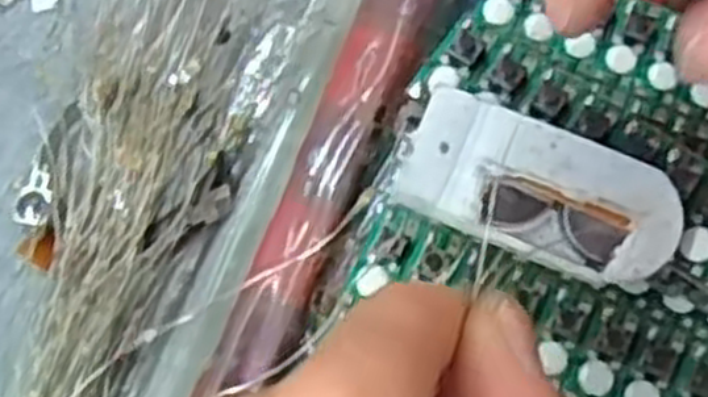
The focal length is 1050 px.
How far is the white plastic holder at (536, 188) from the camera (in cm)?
19.5
